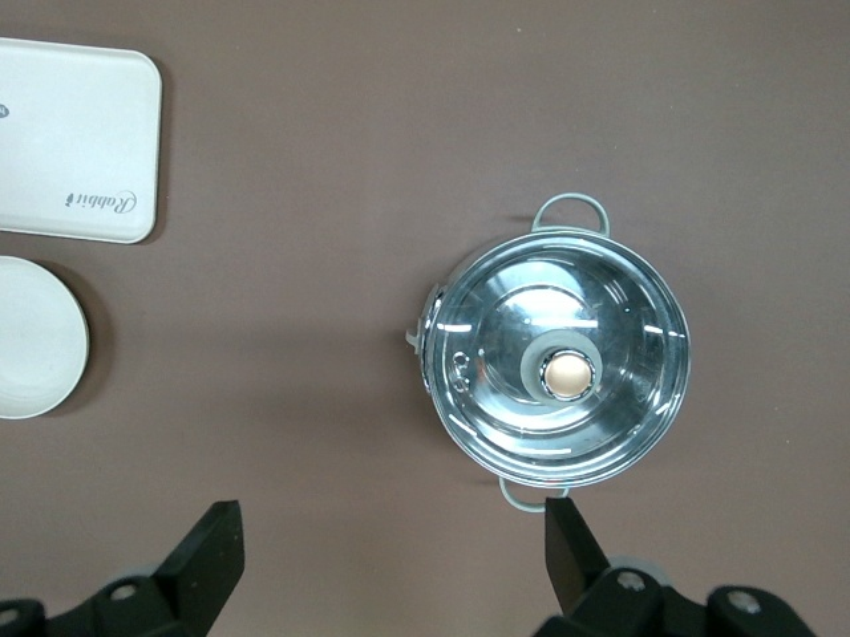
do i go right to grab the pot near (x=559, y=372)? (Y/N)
Y.
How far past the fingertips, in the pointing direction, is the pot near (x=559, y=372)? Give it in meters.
~0.256 m.
